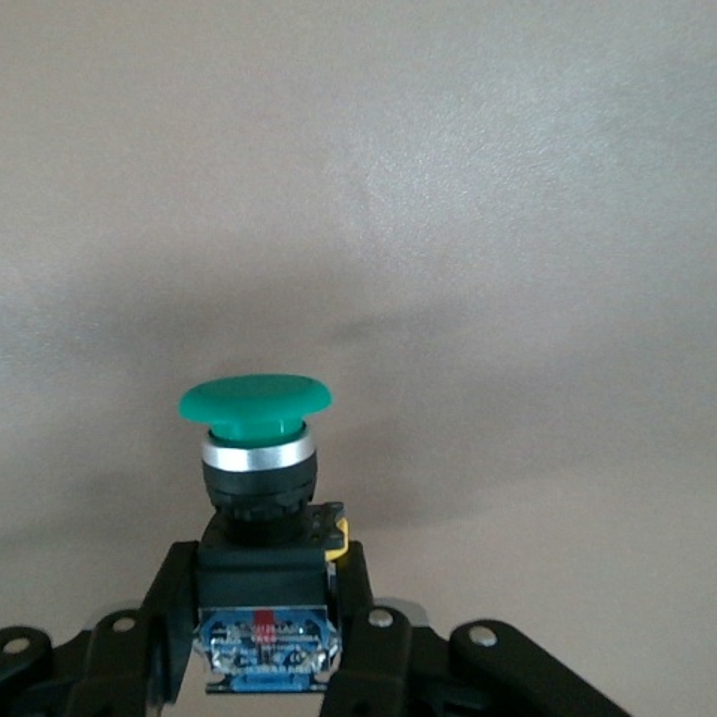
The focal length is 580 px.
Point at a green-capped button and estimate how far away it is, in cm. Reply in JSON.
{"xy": [259, 410], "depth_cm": 13.4}
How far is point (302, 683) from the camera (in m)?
0.139
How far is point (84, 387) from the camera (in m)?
0.208
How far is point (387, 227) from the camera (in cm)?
19.3
